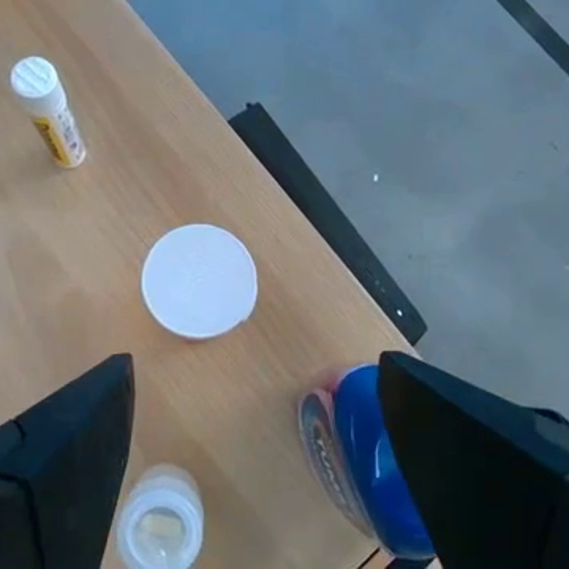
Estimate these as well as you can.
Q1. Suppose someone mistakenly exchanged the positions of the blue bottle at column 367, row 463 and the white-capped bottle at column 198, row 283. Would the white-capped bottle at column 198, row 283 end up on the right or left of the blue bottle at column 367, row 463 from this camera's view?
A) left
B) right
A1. B)

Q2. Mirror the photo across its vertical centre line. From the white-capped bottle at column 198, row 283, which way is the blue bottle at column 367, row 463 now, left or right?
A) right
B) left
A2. B)

